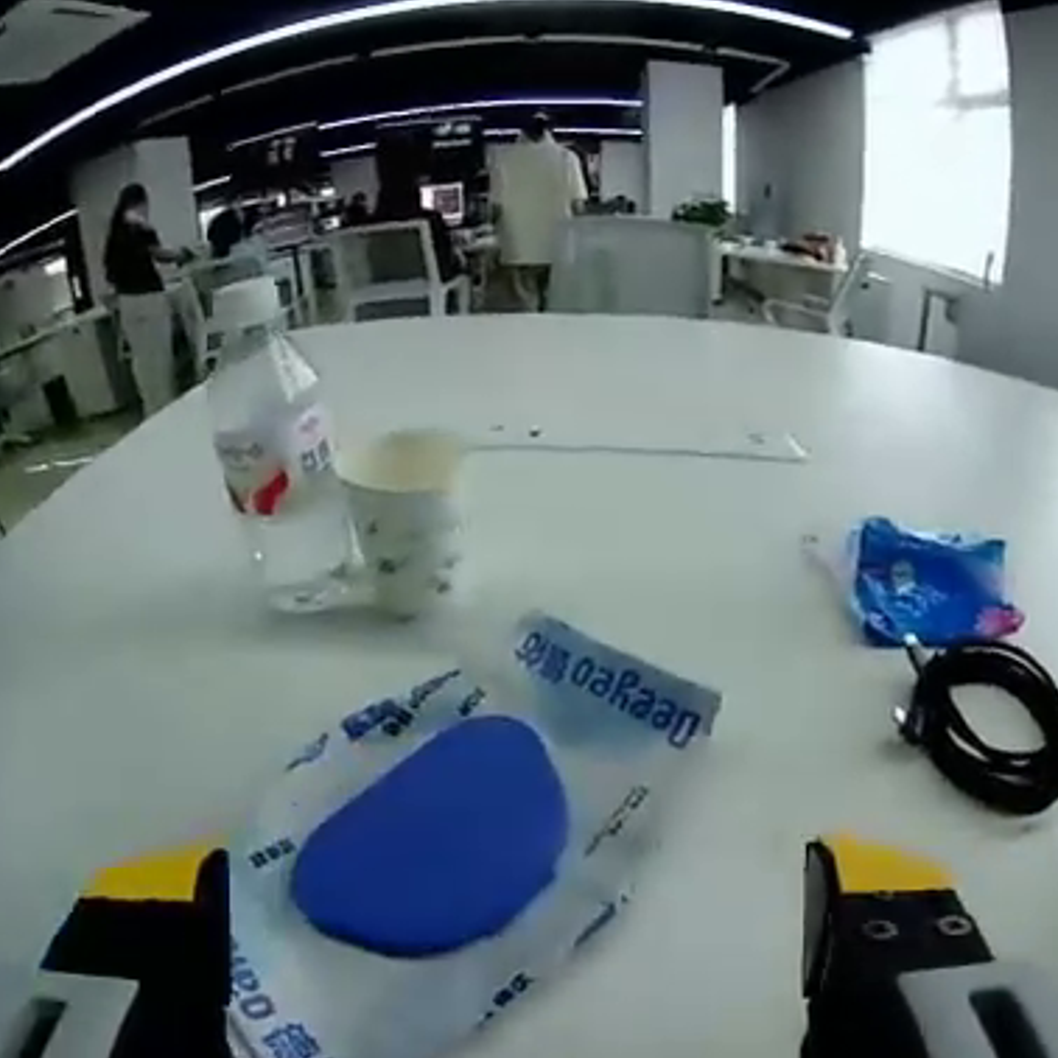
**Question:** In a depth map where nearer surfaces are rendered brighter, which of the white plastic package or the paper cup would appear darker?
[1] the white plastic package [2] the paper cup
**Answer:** 2

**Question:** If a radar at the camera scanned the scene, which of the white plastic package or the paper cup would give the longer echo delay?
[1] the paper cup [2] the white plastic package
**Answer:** 1

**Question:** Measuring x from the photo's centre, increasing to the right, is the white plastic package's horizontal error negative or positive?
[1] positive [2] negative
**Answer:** 2

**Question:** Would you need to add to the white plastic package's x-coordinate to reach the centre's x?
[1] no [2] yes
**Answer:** 2

